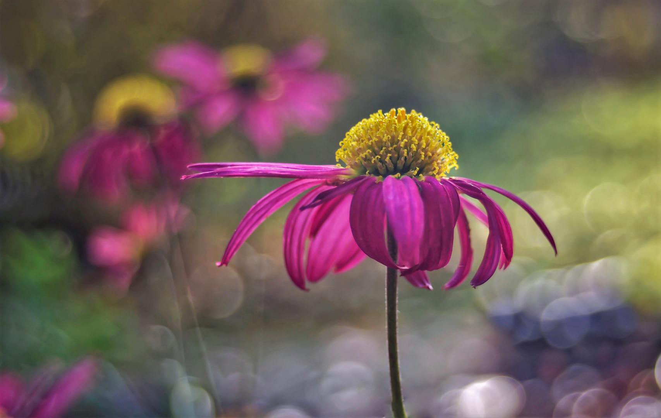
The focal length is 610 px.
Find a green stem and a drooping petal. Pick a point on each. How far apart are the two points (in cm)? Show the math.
Green stem: pixel (393, 331), depth ≈ 9.2 cm
Drooping petal: pixel (272, 172), depth ≈ 9.6 cm
Difference in the image plane ≈ 3.0 cm
Depth difference = 9.6 − 9.2 = 0.4 cm
Straight-line distance = √(difference in the image plane² + depth difference²) = √(3.0² + 0.4²) = 3.0 cm
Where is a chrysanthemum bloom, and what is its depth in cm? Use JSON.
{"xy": [254, 88], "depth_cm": 22.3}
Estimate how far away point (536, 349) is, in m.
0.260
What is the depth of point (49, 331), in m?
0.187
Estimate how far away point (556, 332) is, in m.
0.262
